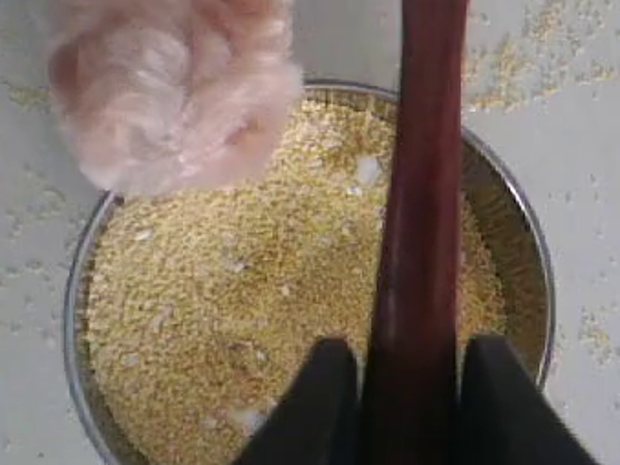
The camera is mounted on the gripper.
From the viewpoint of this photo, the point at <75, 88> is 6.6 inches away.
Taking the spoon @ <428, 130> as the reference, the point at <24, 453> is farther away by 8.6 inches.
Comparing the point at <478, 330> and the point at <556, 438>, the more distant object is the point at <478, 330>.
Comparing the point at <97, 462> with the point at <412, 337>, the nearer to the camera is the point at <412, 337>.
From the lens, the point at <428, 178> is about 4.2 inches away.
